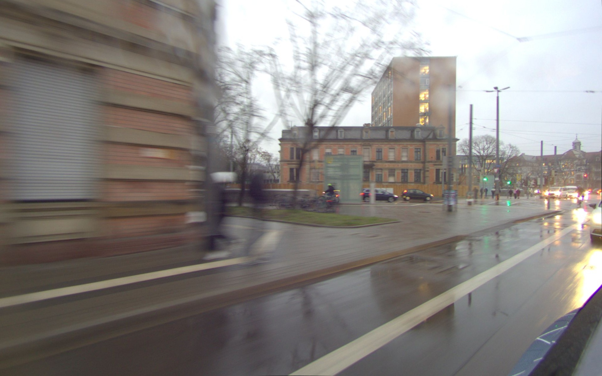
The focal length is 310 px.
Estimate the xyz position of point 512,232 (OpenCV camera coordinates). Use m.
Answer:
(7.31, 1.58, 10.56)

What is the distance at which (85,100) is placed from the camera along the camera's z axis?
577cm

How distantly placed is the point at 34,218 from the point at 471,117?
31394 mm

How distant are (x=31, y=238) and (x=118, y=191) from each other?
1.45m

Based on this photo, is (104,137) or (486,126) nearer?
(104,137)

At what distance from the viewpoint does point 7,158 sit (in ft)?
16.1

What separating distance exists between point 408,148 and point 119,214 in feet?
209

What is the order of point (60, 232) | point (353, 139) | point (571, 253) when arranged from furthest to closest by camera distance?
point (353, 139)
point (571, 253)
point (60, 232)

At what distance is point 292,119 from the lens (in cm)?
1649

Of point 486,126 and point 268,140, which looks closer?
point 268,140

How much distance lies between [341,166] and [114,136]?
2248cm

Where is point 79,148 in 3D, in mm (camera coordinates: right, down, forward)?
(-3986, -635, 5698)

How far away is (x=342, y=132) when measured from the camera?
231 ft

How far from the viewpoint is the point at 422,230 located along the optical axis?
34.2ft

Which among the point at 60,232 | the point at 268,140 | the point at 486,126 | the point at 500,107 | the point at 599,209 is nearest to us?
the point at 60,232

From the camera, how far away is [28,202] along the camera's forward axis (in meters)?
5.11

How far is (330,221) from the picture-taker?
480 inches

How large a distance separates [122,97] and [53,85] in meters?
1.06

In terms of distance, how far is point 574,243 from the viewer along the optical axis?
8.43 m

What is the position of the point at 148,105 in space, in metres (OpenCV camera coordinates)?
(-2.96, -1.50, 6.18)

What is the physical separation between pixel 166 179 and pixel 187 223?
3.45ft

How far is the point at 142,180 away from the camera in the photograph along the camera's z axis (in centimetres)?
616

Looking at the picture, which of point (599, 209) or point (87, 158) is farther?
point (599, 209)
